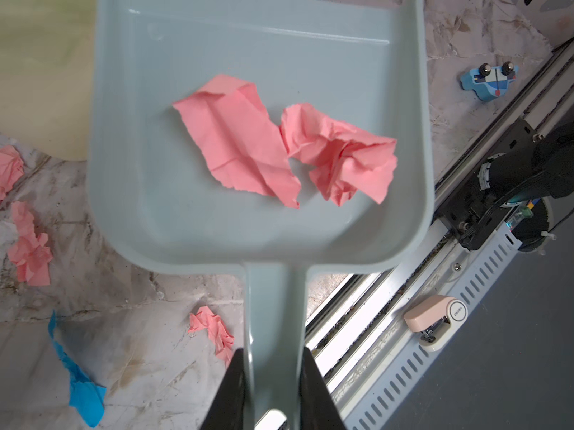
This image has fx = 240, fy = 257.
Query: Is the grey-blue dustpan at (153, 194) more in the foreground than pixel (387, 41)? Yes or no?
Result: Yes.
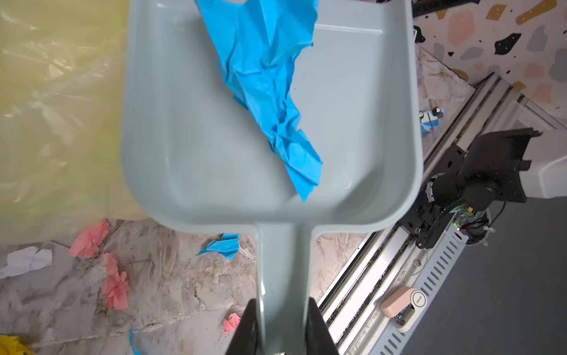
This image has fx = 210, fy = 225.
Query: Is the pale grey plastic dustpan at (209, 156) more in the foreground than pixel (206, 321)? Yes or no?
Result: Yes.
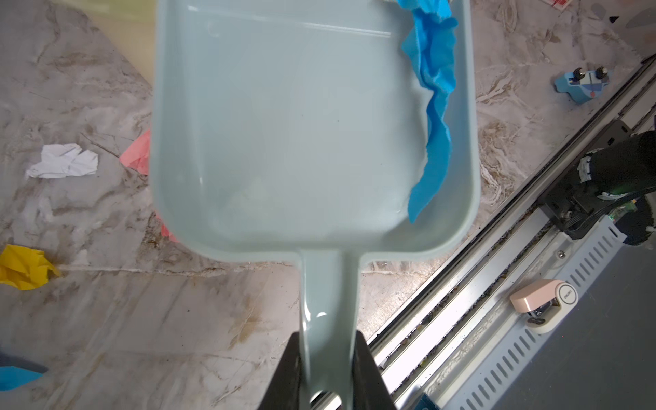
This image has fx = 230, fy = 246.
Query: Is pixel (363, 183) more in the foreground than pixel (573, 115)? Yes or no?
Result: Yes.
